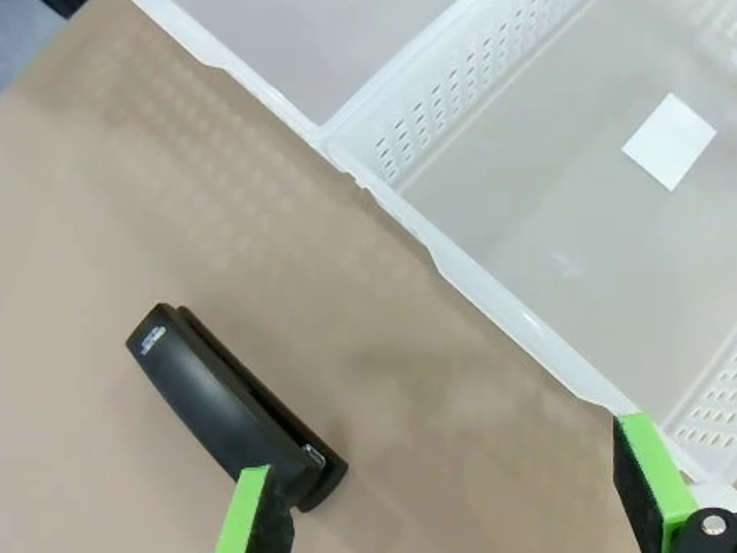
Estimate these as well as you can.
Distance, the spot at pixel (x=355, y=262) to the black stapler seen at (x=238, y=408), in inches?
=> Approximately 3.8 in.
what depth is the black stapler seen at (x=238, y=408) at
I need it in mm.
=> Approximately 253 mm.
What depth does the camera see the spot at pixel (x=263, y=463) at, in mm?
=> Approximately 243 mm.
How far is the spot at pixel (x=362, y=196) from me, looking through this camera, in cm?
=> Approximately 31.4 cm.
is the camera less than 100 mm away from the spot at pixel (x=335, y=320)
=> No.
